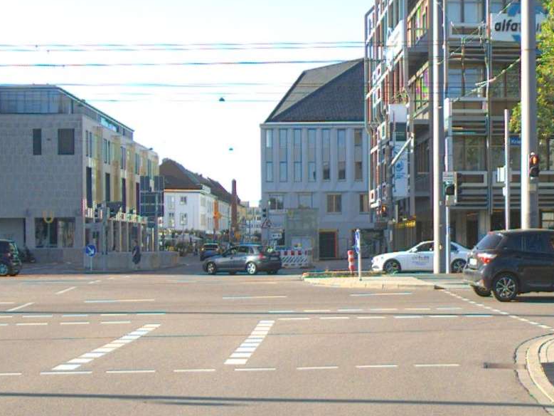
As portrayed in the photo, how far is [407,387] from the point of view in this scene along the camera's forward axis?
37.0 feet

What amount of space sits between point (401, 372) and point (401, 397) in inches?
75.1

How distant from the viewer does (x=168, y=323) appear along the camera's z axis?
20.0 meters

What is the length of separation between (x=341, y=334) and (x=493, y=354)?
3.77 meters

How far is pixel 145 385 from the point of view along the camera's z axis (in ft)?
37.9

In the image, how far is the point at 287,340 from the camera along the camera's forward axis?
53.8 feet

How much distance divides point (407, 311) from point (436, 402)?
11658 mm

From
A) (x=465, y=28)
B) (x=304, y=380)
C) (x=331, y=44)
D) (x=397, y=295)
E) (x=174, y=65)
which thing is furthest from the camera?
(x=465, y=28)

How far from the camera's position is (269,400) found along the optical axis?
417 inches

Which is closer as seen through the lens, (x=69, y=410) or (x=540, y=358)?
(x=69, y=410)

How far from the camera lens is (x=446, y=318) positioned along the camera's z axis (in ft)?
66.3

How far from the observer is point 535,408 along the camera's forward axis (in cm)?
989

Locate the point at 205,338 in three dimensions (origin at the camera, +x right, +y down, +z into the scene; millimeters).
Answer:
(-1052, 1830, 17118)

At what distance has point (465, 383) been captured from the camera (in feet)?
38.3

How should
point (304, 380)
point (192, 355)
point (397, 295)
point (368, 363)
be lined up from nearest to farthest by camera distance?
point (304, 380) < point (368, 363) < point (192, 355) < point (397, 295)

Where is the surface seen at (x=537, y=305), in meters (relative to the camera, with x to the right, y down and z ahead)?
(5.35, 1.89, 23.16)

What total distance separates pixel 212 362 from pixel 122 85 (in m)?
21.7

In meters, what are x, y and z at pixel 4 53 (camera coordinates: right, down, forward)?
(-7.84, -4.27, 34.35)

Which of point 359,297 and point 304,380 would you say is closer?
point 304,380

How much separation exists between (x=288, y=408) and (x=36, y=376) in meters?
3.54

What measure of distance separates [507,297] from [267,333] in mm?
9238

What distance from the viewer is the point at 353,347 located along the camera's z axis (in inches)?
603

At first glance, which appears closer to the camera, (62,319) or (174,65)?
(62,319)
